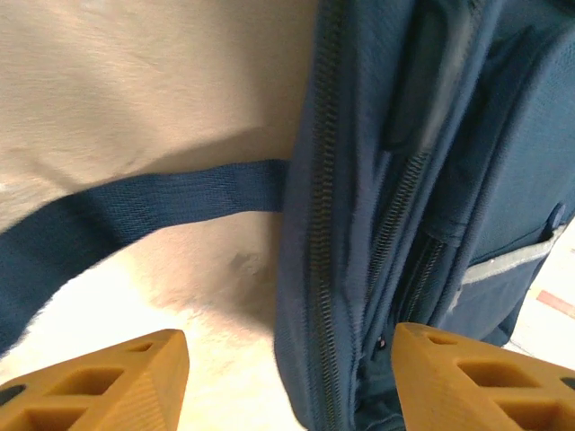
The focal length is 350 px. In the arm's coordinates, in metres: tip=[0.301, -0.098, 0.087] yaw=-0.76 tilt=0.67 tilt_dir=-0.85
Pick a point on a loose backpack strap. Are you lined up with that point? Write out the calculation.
Loose backpack strap: pixel (135, 211)
Where the gripper would land if it went straight down: (180, 232)
Gap right in the image ≈ -0.015 m
Gap up in the image ≈ 0.016 m
Image right, in the arm's axes = (cos(yaw), sin(yaw)) = (cos(-0.76), sin(-0.76)) = (0.725, -0.689)
Image up, in the arm's axes = (-sin(yaw), cos(yaw)) = (0.689, 0.725)
Move = gap right × image right + gap up × image up = -0.015 × (0.725, -0.689) + 0.016 × (0.689, 0.725) = (0.000, 0.022) m
Target = tip + move = (0.301, -0.098) + (0.000, 0.022) = (0.301, -0.076) m
Length of the move = √(0.000² + 0.022²) = 0.022 m
Lined up (within 0.02 m)? 0.022 ≥ 0.02, so no
